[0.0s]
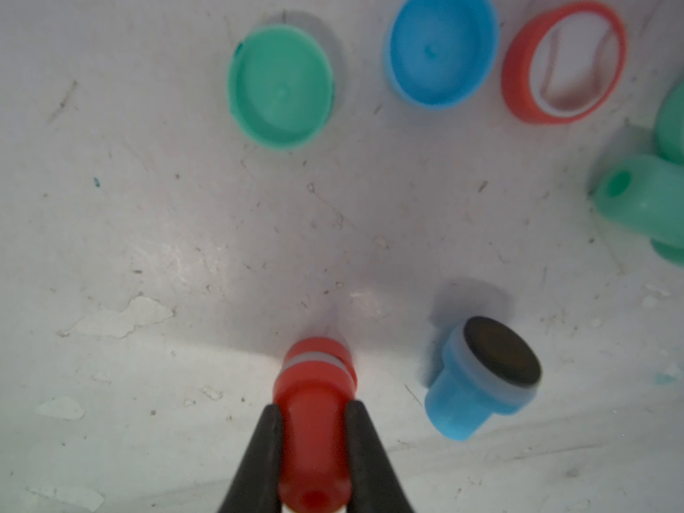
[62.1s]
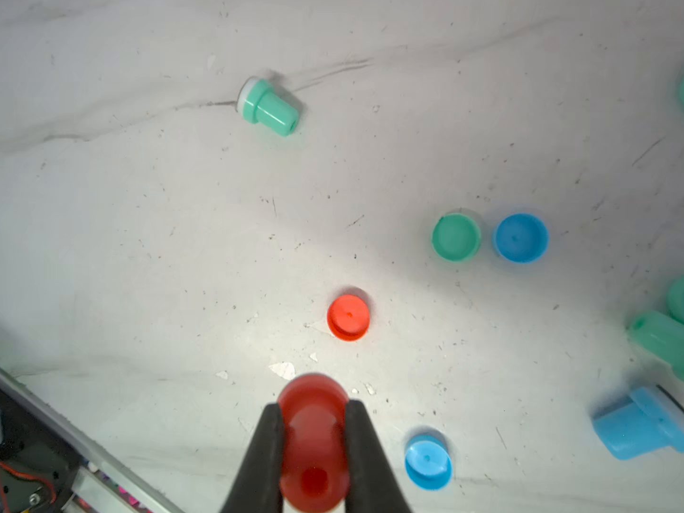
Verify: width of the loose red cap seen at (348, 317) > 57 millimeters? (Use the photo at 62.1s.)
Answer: No.
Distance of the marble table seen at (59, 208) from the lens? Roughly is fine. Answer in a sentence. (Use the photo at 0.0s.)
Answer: Looking through the camera, the marble table seen at (59, 208) is about 95 millimeters away.
